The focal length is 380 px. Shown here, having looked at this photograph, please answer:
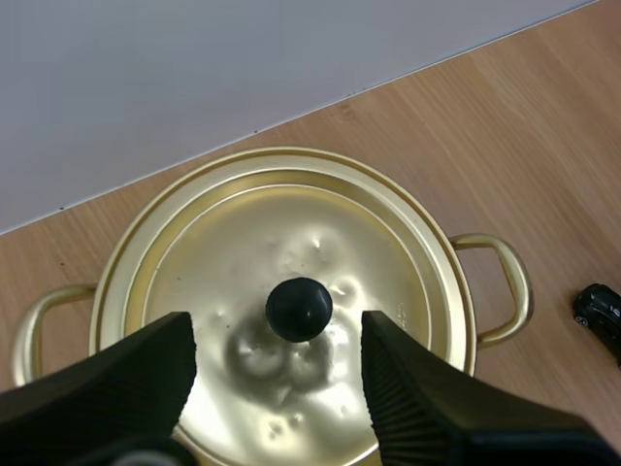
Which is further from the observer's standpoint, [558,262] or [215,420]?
[558,262]

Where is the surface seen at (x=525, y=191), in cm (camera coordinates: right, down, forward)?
(16.2, -3.2, 29.3)

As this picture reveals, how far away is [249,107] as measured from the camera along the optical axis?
0.817 ft

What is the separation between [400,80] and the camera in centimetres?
31.1

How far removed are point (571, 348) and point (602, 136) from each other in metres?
0.187

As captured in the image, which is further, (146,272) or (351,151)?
(351,151)

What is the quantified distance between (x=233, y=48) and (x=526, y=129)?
247 millimetres

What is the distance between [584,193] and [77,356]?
14.90 inches

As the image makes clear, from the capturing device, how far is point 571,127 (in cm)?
31.9

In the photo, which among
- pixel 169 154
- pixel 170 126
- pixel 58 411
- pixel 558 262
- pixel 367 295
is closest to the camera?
pixel 58 411

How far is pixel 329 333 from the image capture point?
167mm

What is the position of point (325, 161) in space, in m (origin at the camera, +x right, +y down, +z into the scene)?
(0.004, -0.036, 0.195)

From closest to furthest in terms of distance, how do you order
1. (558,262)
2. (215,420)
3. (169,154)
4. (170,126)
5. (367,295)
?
(215,420), (367,295), (170,126), (169,154), (558,262)

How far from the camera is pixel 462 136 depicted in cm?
30.2

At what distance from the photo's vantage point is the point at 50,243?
0.776ft

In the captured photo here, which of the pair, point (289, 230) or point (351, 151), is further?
point (351, 151)

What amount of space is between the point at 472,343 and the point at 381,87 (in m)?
0.215

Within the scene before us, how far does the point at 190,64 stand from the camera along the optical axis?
0.631 feet

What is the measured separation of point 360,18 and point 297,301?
179 millimetres

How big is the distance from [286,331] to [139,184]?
171 mm

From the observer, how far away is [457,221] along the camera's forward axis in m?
0.277

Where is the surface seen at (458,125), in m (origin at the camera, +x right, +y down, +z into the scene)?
(0.114, -0.086, 0.304)

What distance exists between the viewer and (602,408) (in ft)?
0.812
